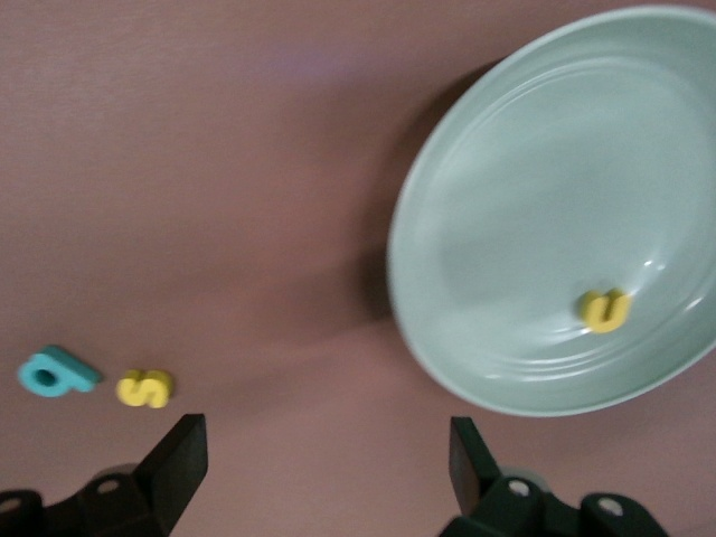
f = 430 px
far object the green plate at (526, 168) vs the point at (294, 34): green plate at (526, 168)
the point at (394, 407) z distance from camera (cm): 26
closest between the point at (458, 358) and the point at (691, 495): point at (458, 358)
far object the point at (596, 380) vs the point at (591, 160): point at (596, 380)
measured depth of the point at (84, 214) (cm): 20
